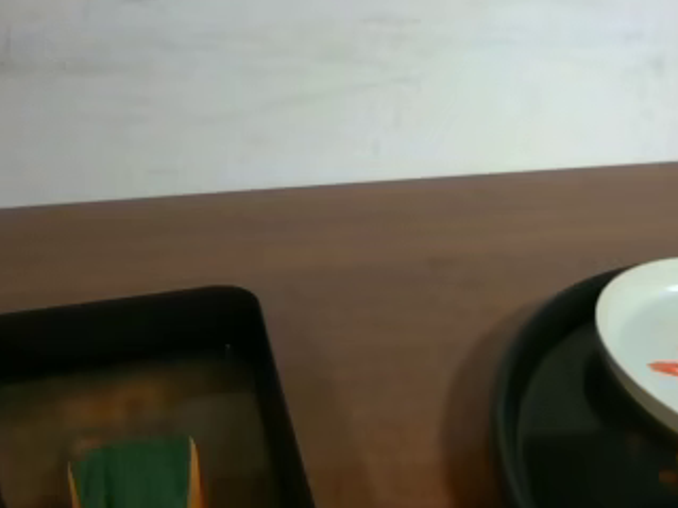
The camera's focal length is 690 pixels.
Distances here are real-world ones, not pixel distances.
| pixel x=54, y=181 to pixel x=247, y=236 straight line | 18.0 cm. |
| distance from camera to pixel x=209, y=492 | 31.5 cm. |
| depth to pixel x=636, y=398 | 34.9 cm. |
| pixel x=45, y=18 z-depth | 52.7 cm. |
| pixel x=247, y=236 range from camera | 54.5 cm. |
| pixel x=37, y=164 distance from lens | 57.9 cm. |
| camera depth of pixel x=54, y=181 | 58.8 cm. |
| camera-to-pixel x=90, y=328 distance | 38.4 cm. |
